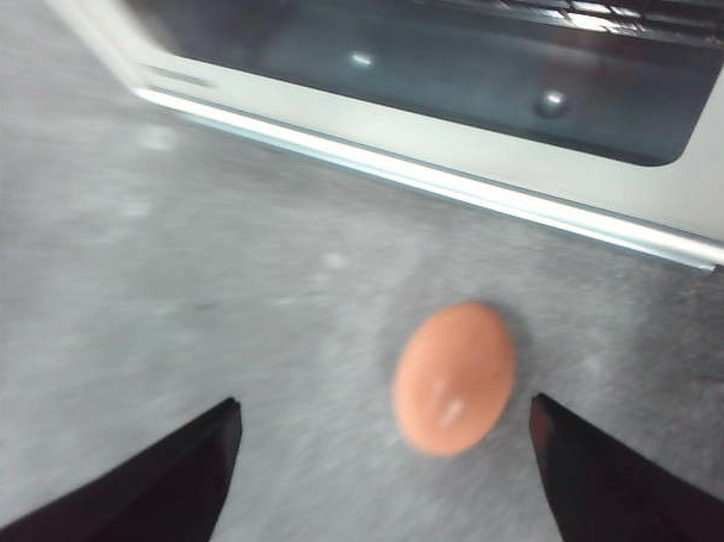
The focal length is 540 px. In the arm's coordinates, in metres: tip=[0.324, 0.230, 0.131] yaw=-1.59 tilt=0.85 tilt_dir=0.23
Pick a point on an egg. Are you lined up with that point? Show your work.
Egg: pixel (456, 377)
Where the gripper would land if it went straight down: (456, 466)
Offset right in the picture: about 0.007 m
Offset up in the picture: about 0.025 m
Picture right, in the arm's axes = (cos(yaw), sin(yaw)) = (cos(-1.59), sin(-1.59)) = (-0.019, -1.000)
Picture up, in the arm's axes = (-sin(yaw), cos(yaw)) = (1.000, -0.019)
Move = offset right * picture right + offset up * picture up = 0.007 * (-0.019, -1.000) + 0.025 * (1.000, -0.019) = (0.025, -0.007) m
New position = tip + move = (0.324, 0.230) + (0.025, -0.007) = (0.349, 0.223) m
Length of the move = sqrt(0.025^2 + (-0.007)^2) = 0.026 m
Lined up (within 0.02 m)? 0.026 >= 0.02, so no
